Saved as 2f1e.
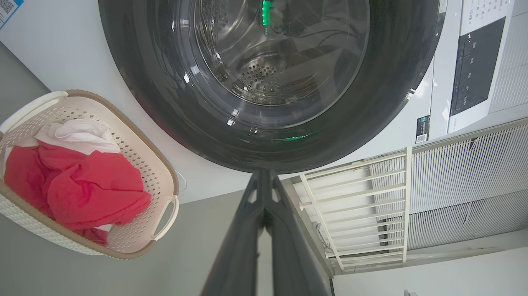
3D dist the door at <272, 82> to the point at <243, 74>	5.9 cm
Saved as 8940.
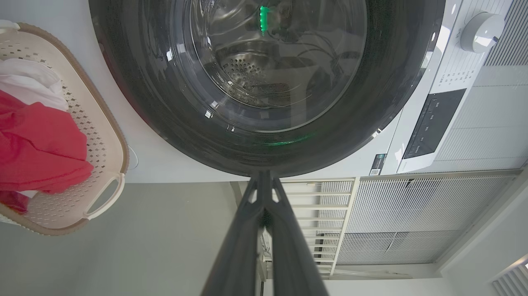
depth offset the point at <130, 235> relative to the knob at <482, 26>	33.3 cm
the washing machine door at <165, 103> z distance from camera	35.2 cm
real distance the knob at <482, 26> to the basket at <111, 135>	68.4 cm
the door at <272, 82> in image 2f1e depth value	39.7 cm
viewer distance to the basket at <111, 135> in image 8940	41.7 cm
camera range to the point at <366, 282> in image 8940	286.8 cm
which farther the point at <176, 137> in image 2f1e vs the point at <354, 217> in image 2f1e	the point at <354, 217> in image 2f1e
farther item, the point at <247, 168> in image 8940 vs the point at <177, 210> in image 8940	the point at <177, 210> in image 8940
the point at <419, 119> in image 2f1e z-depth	39.7 cm
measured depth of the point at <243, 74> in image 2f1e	39.6 cm
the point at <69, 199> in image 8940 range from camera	35.8 cm
